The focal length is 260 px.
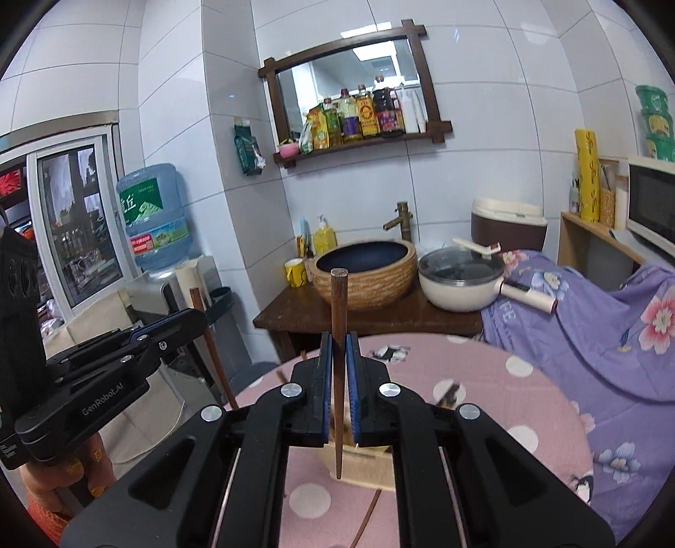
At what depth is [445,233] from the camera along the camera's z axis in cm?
104.4

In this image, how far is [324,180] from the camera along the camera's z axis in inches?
44.06

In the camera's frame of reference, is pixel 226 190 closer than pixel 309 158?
Yes

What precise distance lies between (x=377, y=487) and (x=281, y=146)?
1.180 m

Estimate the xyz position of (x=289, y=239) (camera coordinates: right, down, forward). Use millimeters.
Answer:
(-227, -157, 1226)

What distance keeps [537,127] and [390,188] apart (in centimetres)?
74.3

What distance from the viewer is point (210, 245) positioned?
0.947 meters

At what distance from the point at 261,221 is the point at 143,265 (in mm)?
527

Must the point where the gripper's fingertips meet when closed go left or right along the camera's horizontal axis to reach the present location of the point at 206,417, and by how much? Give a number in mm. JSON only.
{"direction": "left", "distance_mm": 39}

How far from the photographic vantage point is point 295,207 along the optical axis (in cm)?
121.5

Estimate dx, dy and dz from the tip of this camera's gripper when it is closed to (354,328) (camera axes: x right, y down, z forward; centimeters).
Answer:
(5.3, 13.7, 66.0)

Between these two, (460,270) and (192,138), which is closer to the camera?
(460,270)

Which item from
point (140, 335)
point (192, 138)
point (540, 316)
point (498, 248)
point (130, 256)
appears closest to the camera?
point (140, 335)

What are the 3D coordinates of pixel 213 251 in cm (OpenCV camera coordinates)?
(-49.5, -8.4, 95.3)

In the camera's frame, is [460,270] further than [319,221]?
No

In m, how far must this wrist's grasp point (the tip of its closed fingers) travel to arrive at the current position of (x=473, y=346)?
0.576

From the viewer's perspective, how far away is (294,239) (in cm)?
126.0

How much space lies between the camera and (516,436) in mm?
308

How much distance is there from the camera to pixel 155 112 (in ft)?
2.558

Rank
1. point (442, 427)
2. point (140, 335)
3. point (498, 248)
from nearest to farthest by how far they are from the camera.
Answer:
point (442, 427)
point (140, 335)
point (498, 248)

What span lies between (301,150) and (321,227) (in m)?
0.356

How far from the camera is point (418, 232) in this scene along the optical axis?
1.085 meters

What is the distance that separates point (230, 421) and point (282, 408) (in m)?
0.018

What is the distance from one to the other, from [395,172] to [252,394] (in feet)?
3.150

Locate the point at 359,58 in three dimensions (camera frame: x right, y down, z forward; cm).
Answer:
(9.8, -93.9, 85.3)

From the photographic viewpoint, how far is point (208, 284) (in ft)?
3.080

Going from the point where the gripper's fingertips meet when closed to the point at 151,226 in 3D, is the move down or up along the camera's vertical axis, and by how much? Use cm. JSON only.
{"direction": "up", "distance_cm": 19.8}
